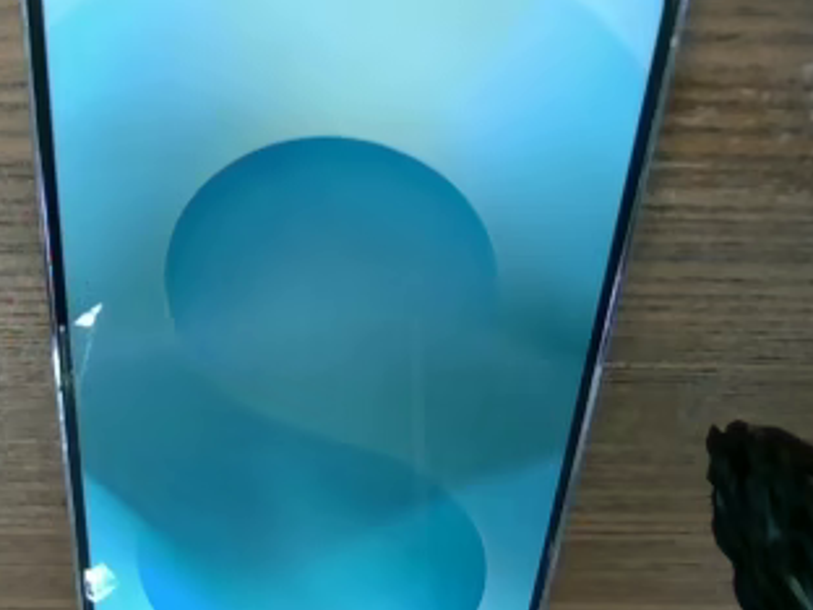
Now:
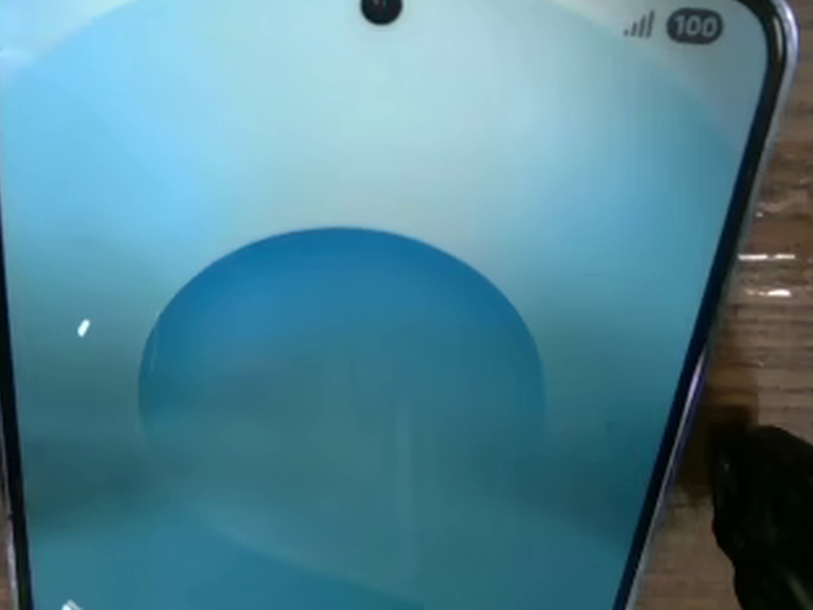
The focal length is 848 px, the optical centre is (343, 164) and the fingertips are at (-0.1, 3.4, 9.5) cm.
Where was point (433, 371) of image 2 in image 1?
[404, 258]
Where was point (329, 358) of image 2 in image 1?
[319, 248]
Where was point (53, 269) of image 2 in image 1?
[95, 178]
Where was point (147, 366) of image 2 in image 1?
[172, 260]
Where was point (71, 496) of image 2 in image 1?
[109, 376]
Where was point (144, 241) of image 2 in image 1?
[167, 150]
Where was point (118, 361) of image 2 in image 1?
[148, 256]
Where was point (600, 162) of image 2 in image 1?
[533, 81]
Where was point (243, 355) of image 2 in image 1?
[249, 247]
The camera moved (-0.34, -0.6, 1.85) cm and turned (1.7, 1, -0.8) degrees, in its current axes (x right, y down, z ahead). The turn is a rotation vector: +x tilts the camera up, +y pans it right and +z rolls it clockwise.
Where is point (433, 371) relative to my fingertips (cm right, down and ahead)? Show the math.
In image 1: (404, 258)
Lens distortion: small
Corrected for the turn = (404, 258) rotated by (-1.7, -1, 0.8) degrees = (388, 284)
Shift in y = 284 - 371 = -87 px
Pixels from centre = 284 - 164 = 120 px
Depth = (focal length * move down - pixels from centre * move ahead) / shift = (848 * (-0.6) - 120 * 1.85) / (-87) = (-508.8 - 222) / (-87) = -730.8 / (-87) = 8.4 cm
Right of the camera = (x - centre x) * depth / focal length = (433 - 343) * 8.4 / 848 = 0.9 cm
Down from the camera = (y - centre y) * depth / focal length = (371 - 164) * 8.4 / 848 = 2.1 cm
Offset = (right, down, depth) - fingertips = (0.9, 2.1, 8.4) - (-0.1, 3.4, 9.5) = (1.0, -1.3, -1.1) cm
Is that point where the fingertips would close? maybe
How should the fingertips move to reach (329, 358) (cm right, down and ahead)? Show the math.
In image 1: (319, 248)
Lens distortion: small
Corrected for the turn = (319, 248) rotated by (-1.7, -1, 0.8) degrees = (303, 273)
Shift in y = 273 - 358 = -85 px
Pixels from centre = 273 - 164 = 109 px
Depth = (focal length * move down - pixels from centre * move ahead) / shift = (848 * (-0.6) - 109 * 1.85) / (-85) = (-508.8 - 201.65) / (-85) = -710.45 / (-85) = 8.4 cm
Right of the camera = (x - centre x) * depth / focal length = (329 - 343) * 8.4 / 848 = -0.1 cm
Down from the camera = (y - centre y) * depth / focal length = (358 - 164) * 8.4 / 848 = 1.9 cm
Offset = (right, down, depth) - fingertips = (-0.1, 1.9, 8.4) - (-0.1, 3.4, 9.5) = (0.0, -1.5, -1.1) cm
Is that point where the fingertips would close? no
